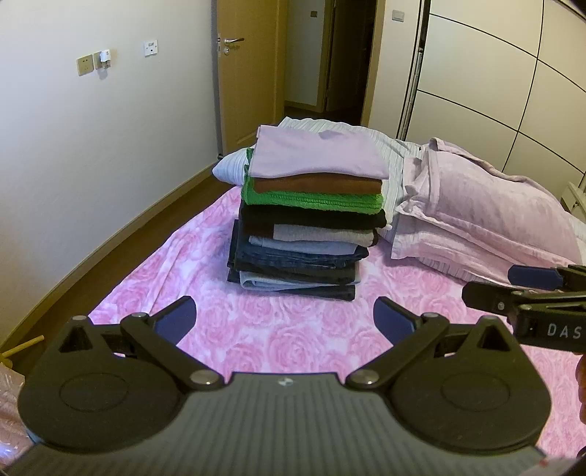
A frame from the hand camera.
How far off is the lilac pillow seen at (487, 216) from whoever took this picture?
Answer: I'd estimate 57cm.
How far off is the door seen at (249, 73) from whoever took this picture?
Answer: I'd estimate 157cm.
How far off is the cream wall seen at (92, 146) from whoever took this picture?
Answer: I'd estimate 96cm.
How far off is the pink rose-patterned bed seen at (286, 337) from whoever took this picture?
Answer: I'd estimate 57cm.
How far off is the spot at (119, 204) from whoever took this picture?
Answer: I'd estimate 127cm.
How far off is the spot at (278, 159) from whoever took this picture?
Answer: I'd estimate 49cm.
